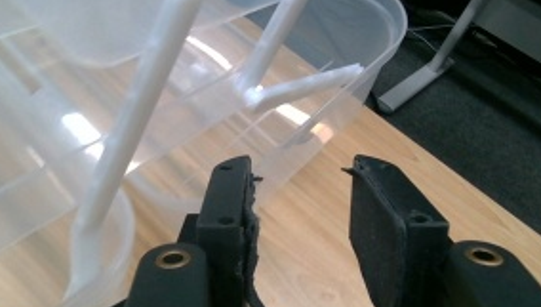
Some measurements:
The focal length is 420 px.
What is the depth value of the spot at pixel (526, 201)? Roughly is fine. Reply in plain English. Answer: It's about 1.32 metres away.
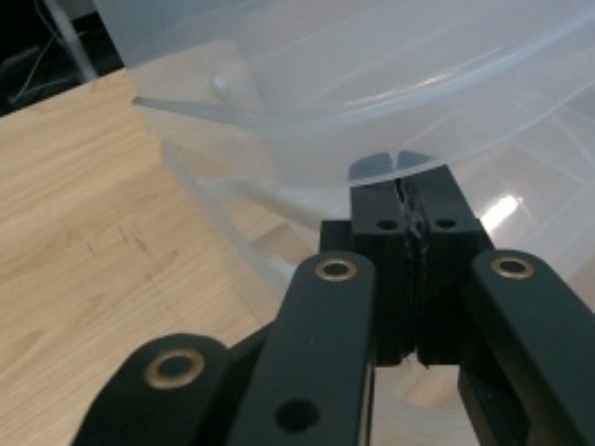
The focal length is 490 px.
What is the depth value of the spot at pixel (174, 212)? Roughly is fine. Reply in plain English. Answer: It's about 0.34 metres away.
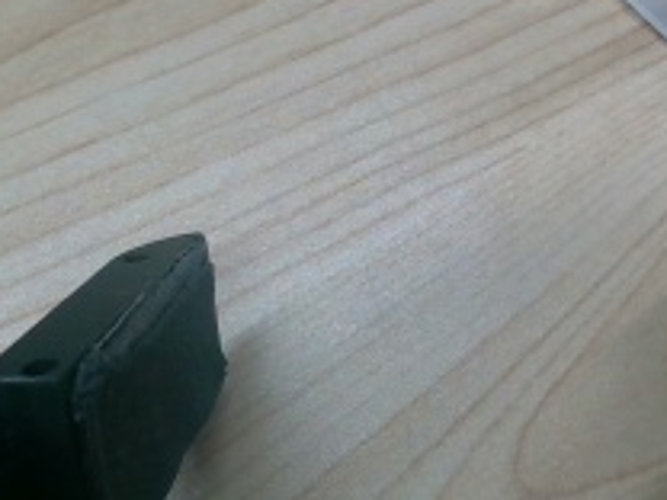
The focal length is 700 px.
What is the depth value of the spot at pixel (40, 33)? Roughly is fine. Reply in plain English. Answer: It's about 0.14 metres away.
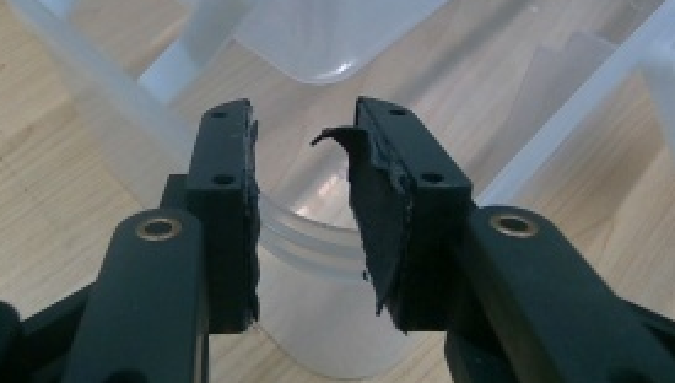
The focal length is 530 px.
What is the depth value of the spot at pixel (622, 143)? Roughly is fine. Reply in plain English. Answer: It's about 0.27 metres away.
